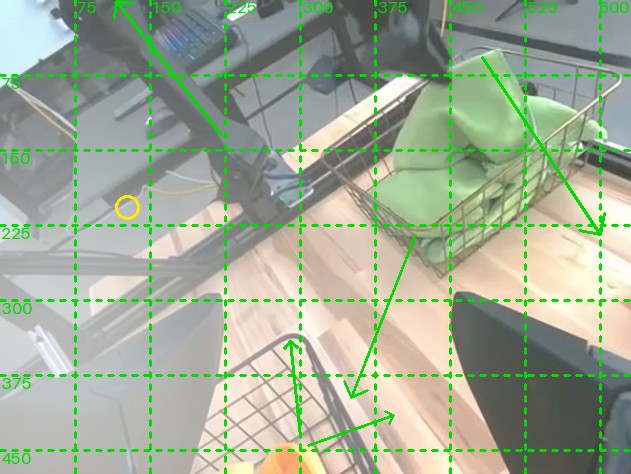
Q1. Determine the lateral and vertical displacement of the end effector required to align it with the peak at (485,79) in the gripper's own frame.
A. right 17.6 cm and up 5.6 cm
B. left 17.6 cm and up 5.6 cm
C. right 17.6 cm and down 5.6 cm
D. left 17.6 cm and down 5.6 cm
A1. A

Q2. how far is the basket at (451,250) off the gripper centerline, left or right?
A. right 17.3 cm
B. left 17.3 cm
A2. A

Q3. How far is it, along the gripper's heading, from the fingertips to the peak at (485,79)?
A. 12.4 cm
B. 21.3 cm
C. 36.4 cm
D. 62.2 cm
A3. C

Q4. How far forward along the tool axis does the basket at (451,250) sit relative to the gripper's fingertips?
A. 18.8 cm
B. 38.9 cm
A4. B

